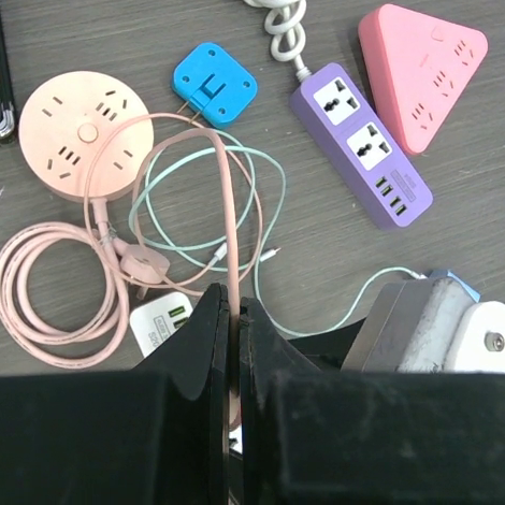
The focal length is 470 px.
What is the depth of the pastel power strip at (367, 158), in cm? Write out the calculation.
Real size ≈ 15.9 cm
Endpoints: (309, 76), (412, 220)
Size in pixels = √((412 - 309)² + (220 - 76)²) = 177 px
Distance = focal length × real size / size in pixels = 470 × 15.9 / 177 = 42.2 cm
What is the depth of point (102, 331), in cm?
37.0
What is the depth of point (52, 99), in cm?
35.4
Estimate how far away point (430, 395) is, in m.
0.034
